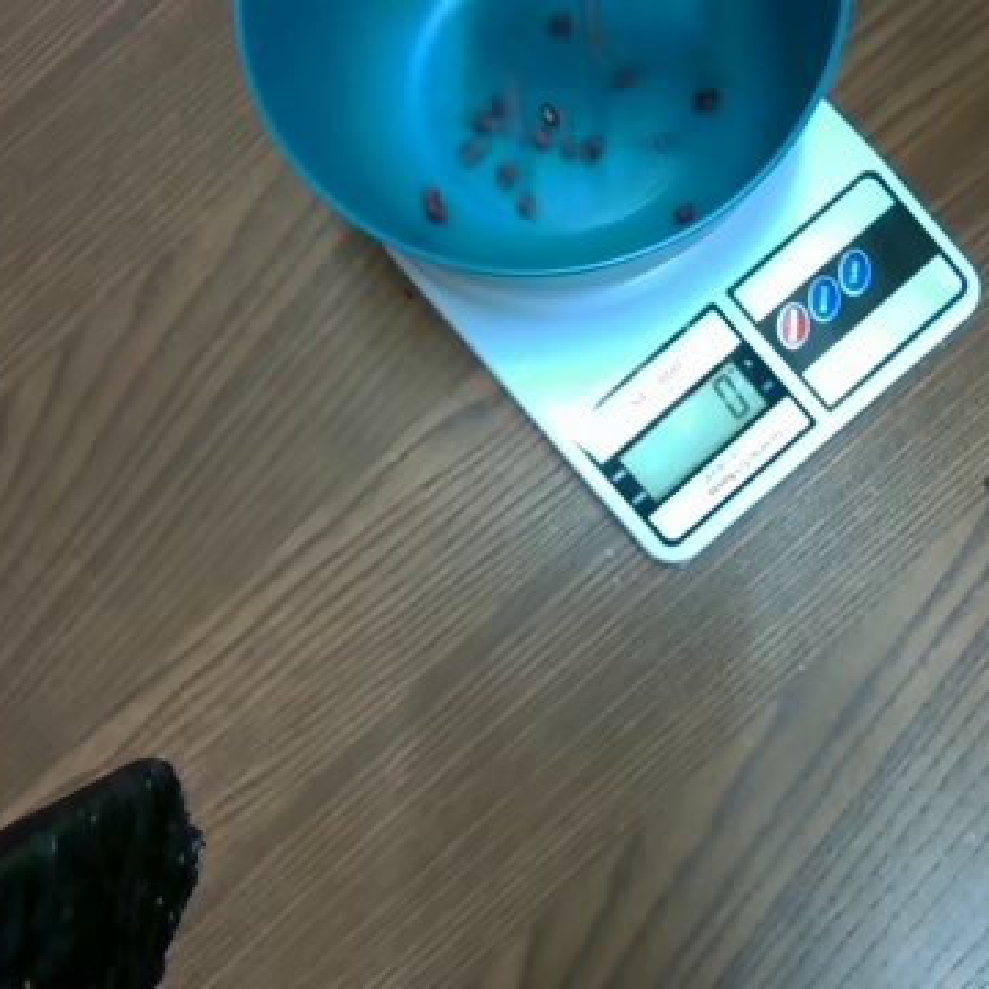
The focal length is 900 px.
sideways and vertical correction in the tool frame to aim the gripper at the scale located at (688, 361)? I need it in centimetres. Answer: 2.2cm to the right / 2.3cm down
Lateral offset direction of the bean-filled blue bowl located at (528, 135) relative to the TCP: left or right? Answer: left
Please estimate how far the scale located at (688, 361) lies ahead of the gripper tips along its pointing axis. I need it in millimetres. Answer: 231mm
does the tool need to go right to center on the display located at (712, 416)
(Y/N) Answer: Y
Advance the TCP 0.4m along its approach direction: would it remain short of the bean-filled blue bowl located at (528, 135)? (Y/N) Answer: N
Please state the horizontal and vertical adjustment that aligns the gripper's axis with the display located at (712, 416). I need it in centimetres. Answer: 3.0cm to the right / 4.0cm down
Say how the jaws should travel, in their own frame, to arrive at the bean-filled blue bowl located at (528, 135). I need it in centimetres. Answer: 3.4cm to the left / 4.9cm up / 25.9cm forward
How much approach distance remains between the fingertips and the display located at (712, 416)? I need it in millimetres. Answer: 223mm
